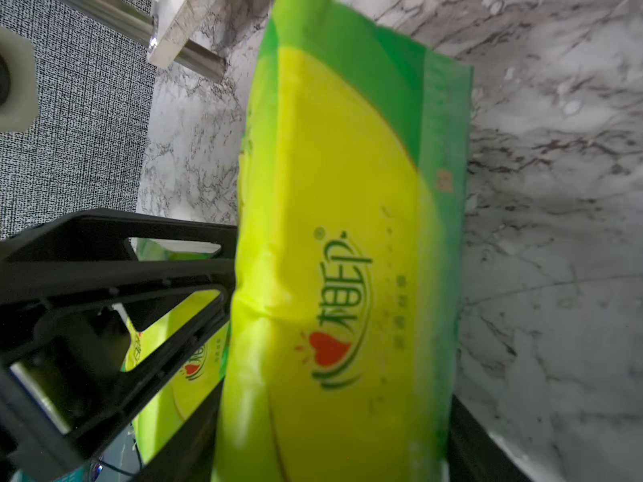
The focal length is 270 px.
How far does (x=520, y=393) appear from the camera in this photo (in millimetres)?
98

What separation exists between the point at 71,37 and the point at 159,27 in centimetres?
44.2

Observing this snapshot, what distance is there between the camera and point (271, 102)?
61 millimetres

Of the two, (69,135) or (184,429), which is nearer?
(184,429)

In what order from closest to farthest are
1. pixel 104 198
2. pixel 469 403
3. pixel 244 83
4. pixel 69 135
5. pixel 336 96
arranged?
pixel 336 96 → pixel 469 403 → pixel 244 83 → pixel 69 135 → pixel 104 198

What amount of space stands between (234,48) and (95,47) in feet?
1.442

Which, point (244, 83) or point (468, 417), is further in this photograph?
point (244, 83)

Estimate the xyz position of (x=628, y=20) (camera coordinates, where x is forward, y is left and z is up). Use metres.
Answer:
(0.082, -0.099, 0.066)

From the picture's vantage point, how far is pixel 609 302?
0.083 metres

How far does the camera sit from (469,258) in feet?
0.369

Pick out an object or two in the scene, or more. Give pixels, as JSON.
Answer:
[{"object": "pack", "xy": [343, 250]}]

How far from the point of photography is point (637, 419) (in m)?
0.078

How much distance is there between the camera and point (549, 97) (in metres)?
0.096

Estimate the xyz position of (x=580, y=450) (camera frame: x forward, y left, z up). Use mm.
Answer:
(86, -84, -63)

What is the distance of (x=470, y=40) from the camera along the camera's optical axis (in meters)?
0.116

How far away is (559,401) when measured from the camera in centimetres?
9.0

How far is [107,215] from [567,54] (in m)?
0.215

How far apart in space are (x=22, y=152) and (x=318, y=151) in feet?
2.297
